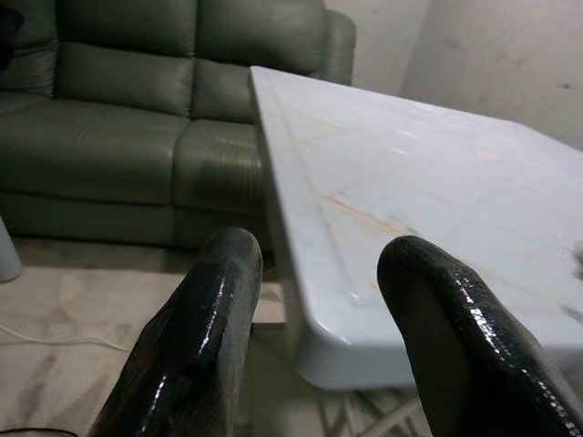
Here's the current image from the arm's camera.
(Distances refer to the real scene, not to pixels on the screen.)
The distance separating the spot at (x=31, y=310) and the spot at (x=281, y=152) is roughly 88.6 cm.
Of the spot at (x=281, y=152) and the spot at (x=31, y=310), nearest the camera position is the spot at (x=281, y=152).
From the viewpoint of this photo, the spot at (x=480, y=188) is 45.6 cm away.
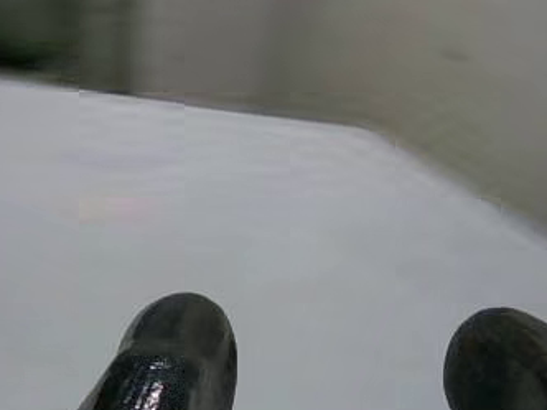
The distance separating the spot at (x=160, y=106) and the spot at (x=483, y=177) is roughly 43.0 cm.
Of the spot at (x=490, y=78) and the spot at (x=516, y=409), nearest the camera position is the spot at (x=516, y=409).
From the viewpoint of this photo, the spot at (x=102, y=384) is 7.3 cm away.
